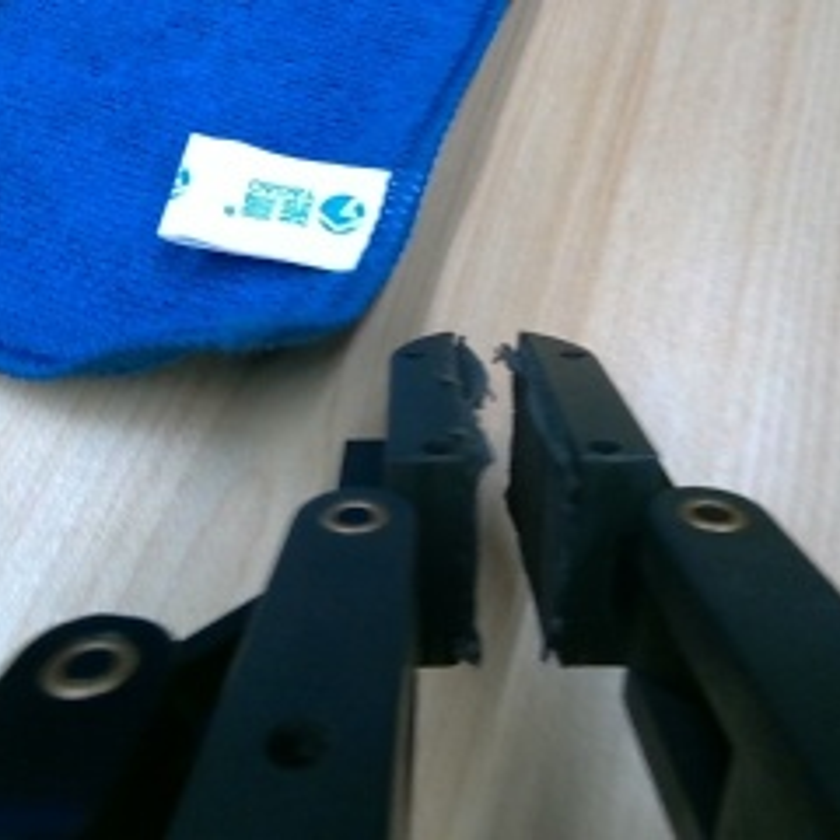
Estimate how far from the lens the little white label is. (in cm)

The little white label sits about 13.3 centimetres away.

